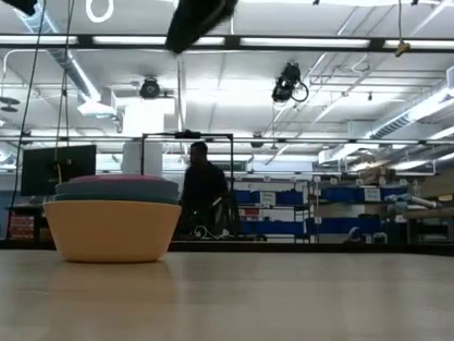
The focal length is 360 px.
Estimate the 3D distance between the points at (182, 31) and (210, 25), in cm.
5.4
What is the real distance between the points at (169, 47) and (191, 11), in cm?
4.3
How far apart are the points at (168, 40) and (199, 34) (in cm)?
5.0
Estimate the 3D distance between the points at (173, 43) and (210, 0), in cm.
5.8
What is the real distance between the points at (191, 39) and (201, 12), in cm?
5.4
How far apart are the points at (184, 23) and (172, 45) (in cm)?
2.6
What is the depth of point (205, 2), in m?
0.367
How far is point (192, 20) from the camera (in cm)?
37.6
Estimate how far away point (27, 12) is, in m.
0.459
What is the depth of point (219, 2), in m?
0.351
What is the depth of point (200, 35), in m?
0.421
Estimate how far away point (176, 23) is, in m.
0.381
